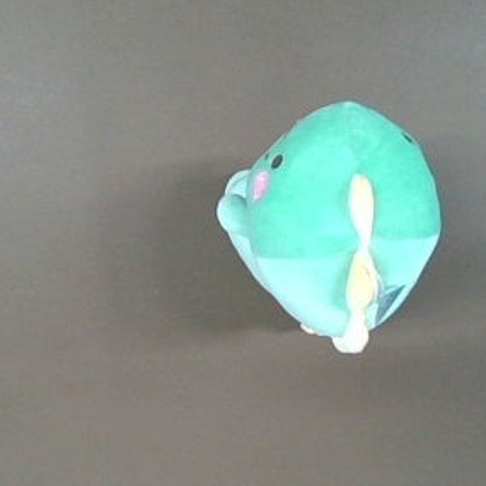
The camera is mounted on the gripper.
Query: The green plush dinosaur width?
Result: Around 4.3 in
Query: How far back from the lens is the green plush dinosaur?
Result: Around 12.9 in
